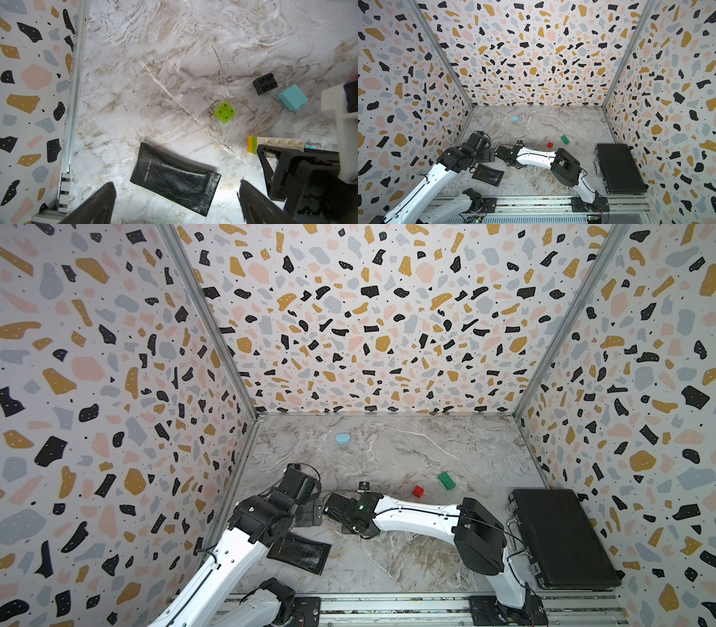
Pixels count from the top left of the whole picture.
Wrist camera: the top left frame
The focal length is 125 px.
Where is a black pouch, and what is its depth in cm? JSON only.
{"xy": [174, 180], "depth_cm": 25.5}
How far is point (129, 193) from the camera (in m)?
0.281
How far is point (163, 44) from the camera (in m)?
0.307
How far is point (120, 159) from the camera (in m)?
0.290
